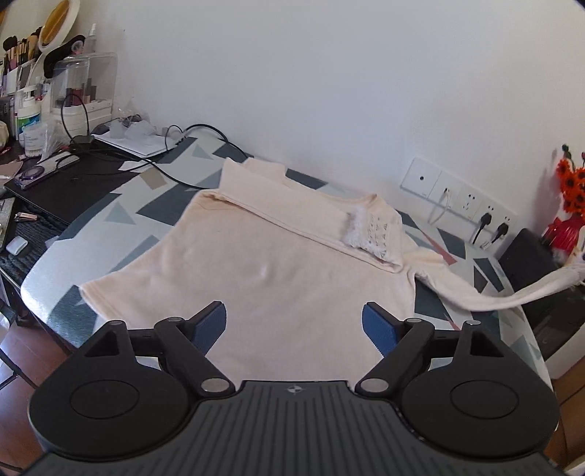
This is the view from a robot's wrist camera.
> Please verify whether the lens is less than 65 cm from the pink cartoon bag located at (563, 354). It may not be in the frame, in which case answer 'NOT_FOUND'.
NOT_FOUND
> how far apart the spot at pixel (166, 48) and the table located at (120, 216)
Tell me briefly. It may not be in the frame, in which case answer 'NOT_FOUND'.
roughly 50.7 cm
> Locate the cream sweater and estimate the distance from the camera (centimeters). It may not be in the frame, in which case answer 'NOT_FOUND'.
(263, 263), 37.6 cm
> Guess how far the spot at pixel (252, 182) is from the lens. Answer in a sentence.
Its depth is about 50.6 cm.
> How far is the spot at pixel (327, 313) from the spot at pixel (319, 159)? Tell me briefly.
43.4 cm
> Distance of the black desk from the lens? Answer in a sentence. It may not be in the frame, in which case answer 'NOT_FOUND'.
The black desk sits about 39.7 cm away.
